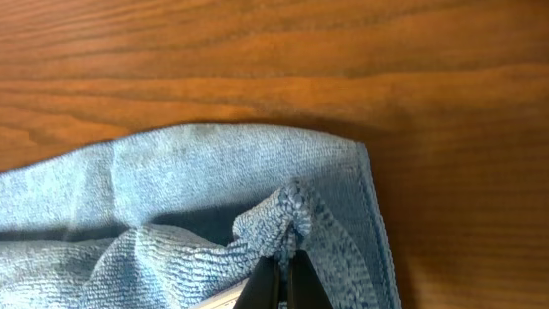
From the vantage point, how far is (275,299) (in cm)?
7.3

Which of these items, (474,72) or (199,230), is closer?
(474,72)

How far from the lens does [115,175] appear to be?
184 millimetres

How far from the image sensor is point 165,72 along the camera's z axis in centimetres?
19.3

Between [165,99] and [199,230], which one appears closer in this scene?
[199,230]

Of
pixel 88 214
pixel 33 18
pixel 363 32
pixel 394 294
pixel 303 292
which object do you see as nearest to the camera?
pixel 303 292

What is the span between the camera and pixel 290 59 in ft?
0.536

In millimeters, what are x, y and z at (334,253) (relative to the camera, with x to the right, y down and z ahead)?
(21, 34, 111)

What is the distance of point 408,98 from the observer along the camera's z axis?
0.455 ft

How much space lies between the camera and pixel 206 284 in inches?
4.80

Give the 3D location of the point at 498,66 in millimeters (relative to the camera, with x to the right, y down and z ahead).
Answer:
(90, -35, 128)

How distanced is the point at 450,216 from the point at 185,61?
157 millimetres

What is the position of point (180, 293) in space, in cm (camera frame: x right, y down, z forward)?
(-3.7, 5.5, 12.8)

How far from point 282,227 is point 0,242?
0.205 metres

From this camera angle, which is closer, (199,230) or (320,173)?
(320,173)

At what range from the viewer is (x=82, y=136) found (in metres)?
0.211

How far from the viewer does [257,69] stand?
0.170 meters

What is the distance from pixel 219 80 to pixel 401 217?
0.378 ft

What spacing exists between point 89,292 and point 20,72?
19.2 cm

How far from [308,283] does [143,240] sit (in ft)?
0.309

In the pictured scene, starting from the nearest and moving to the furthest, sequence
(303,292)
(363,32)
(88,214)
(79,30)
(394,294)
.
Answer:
1. (303,292)
2. (394,294)
3. (363,32)
4. (88,214)
5. (79,30)

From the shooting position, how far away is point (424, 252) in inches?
4.99

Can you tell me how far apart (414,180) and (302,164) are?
47mm
